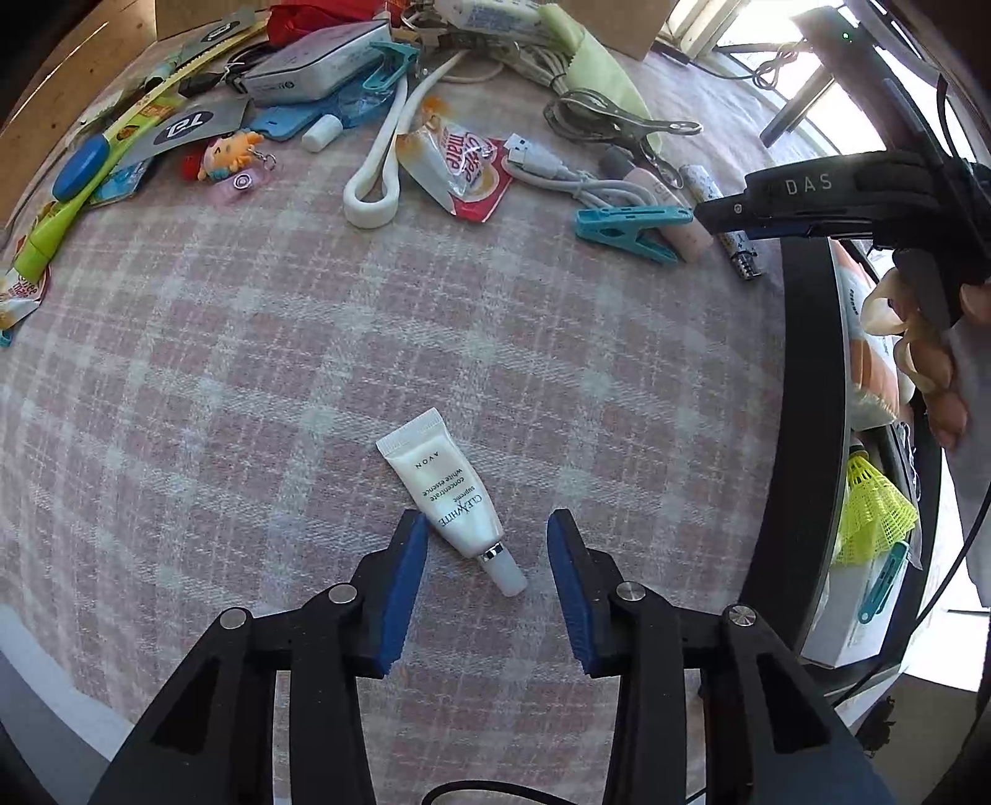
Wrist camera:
### If the photo were rotated a quarter turn clockwise, would the black tray near column 805, row 396 end up nearer the top or bottom?
1) bottom 2) top
1

### After exchanging the two side halves of this picture, would the right half contain the lighter?
1) yes 2) no
2

### After spinning the image a half circle, would the black tray near column 805, row 396 lie left or right of centre?
1) right 2) left
2

